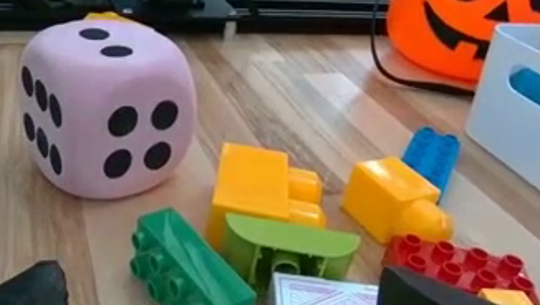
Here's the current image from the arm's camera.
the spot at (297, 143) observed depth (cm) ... 39.7
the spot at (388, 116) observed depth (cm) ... 46.5
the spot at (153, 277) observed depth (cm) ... 23.0
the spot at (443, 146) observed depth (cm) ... 40.8
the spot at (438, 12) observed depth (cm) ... 53.2
